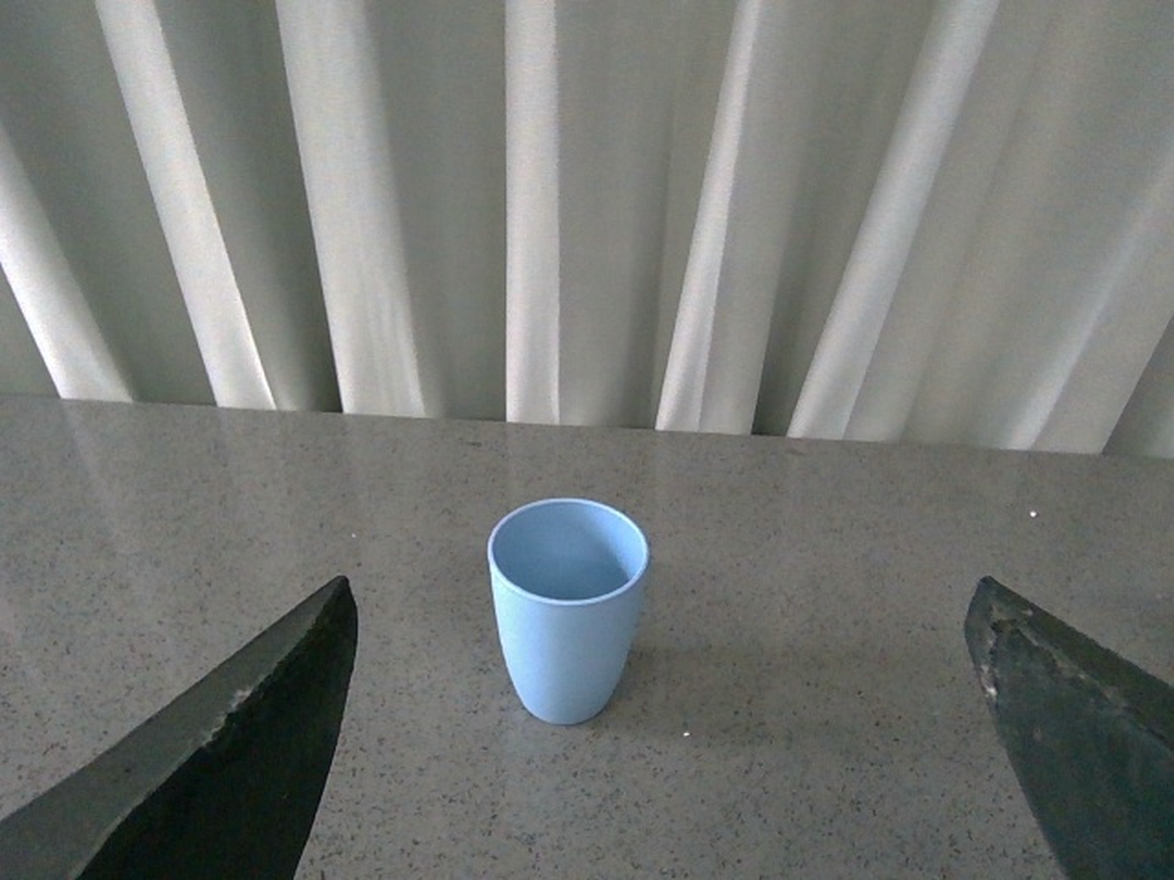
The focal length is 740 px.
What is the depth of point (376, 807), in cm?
35.1
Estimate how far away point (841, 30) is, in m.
0.494
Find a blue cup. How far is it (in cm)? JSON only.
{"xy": [569, 609], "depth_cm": 32.7}
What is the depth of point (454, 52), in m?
0.526
